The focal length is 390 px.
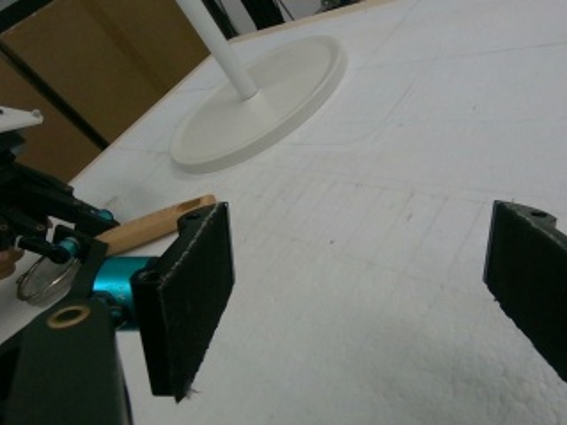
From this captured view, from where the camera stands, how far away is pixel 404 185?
21.1cm

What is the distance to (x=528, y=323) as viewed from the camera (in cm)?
8.1

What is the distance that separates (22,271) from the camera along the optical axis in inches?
17.30

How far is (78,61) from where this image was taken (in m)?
1.723

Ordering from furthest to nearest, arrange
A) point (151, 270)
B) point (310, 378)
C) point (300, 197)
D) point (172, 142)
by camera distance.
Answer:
1. point (172, 142)
2. point (300, 197)
3. point (310, 378)
4. point (151, 270)

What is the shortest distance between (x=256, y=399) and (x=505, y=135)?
0.182 metres

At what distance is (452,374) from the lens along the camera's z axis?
133mm

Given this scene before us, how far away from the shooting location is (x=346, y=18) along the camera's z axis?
0.457 metres

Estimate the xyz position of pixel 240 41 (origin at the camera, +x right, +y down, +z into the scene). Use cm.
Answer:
(-7.1, -28.5, 64.9)

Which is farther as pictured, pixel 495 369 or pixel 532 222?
pixel 495 369

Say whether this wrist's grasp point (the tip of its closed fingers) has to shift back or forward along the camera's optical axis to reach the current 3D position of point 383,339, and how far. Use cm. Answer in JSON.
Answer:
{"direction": "forward", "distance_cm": 4.6}

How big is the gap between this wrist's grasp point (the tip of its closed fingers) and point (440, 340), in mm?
68

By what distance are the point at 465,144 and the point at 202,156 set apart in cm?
23.3

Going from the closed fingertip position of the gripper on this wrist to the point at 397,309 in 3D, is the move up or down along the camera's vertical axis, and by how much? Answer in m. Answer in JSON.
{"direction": "down", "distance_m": 0.035}

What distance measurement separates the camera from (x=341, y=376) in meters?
0.157

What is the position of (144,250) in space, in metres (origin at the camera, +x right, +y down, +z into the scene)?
(-0.112, 0.031, 0.323)

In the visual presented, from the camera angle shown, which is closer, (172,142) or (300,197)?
(300,197)

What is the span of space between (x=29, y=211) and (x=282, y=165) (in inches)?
8.89

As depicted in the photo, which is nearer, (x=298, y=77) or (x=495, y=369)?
(x=495, y=369)

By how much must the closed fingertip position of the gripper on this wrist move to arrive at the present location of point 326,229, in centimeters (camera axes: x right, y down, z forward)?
(0.6, 0.3, 11.1)

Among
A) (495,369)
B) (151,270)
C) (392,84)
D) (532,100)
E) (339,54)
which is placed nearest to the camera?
(151,270)

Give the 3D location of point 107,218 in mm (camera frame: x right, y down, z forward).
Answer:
(-155, 5, 354)

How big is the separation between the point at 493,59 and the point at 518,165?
0.353 ft

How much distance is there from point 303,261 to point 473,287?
9.2 centimetres

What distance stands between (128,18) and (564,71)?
6.349 ft

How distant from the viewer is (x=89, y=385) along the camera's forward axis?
5.2 cm

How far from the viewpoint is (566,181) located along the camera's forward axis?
158 mm
